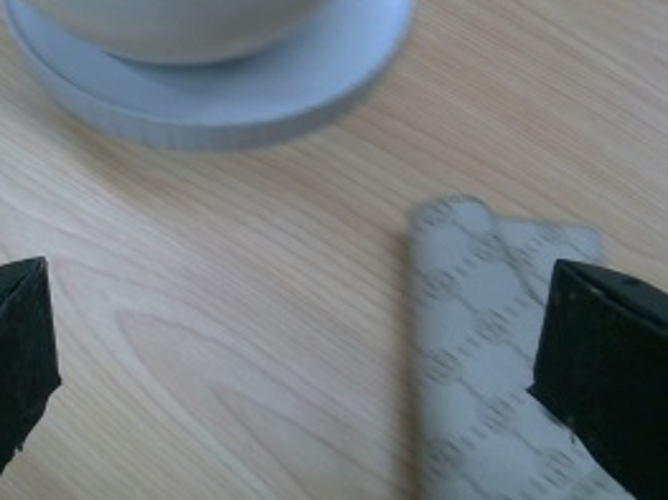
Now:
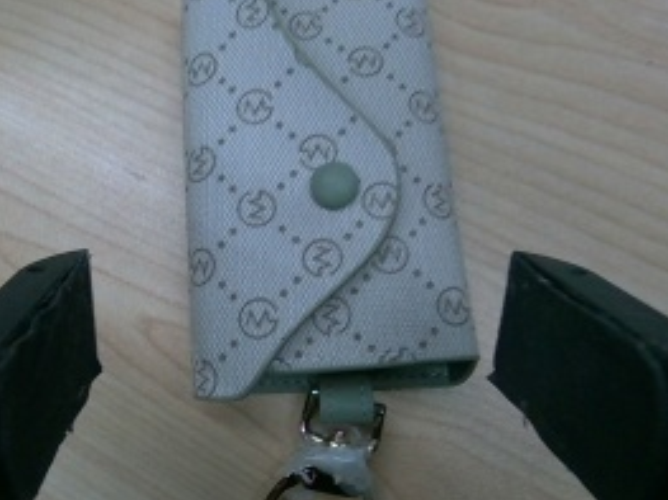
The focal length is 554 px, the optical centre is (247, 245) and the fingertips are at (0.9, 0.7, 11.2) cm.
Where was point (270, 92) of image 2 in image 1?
[504, 316]
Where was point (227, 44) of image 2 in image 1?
[464, 269]
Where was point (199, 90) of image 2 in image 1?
[442, 304]
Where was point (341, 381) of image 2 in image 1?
out of view
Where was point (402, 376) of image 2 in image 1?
out of view
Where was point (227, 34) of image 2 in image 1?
[463, 260]
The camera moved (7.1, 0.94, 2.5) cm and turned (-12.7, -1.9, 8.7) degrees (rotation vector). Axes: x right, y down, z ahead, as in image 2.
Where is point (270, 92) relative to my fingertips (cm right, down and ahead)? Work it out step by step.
In image 1: (504, 316)
Lens distortion: small
With the camera's turn undone = (504, 316) rotated by (12.7, 1.9, -8.7) degrees = (526, 151)
Disparity in x = 526 − 270 = 256 px
Pixels from centre = 526 − 247 = 279 px
Depth = (focal length × move right − pixels from centre × move ahead) / disparity = (554 × 7.1 − 279 × 2.5) / 256 = (3933.4 − 697.5) / 256 = 3235.9 / 256 = 12.6 cm
Right of the camera = (x − centre x) × depth / focal length = (270 − 247) × 12.6 / 554 = 0.5 cm
Down from the camera = (y − centre y) × depth / focal length = (92 − 245) × 12.6 / 554 = -3.5 cm
Offset = (right, down, depth) − fingertips = (0.5, -3.5, 12.6) − (0.9, 0.7, 11.2) = (-0.4, -4.2, 1.4) cm
Is that point where the fingertips would close? no
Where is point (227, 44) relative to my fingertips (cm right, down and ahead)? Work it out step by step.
In image 1: (464, 269)
Lens distortion: small
With the camera's turn undone = (464, 269) rotated by (12.7, 1.9, -8.7) degrees = (482, 109)
Disparity in x = 482 − 227 = 255 px
Pixels from centre = 482 − 247 = 235 px
Depth = (focal length × move right − pixels from centre × move ahead) / disparity = (554 × 7.1 − 235 × 2.5) / 255 = (3933.4 − 587.5) / 255 = 3345.9 / 255 = 13.1 cm
Right of the camera = (x − centre x) × depth / focal length = (227 − 247) × 13.1 / 554 = -0.5 cm
Down from the camera = (y − centre y) × depth / focal length = (44 − 245) × 13.1 / 554 = -4.8 cm
Offset = (right, down, depth) − fingertips = (-0.5, -4.8, 13.1) − (0.9, 0.7, 11.2) = (-1.4, -5.5, 1.9) cm
Is that point where the fingertips would close? no
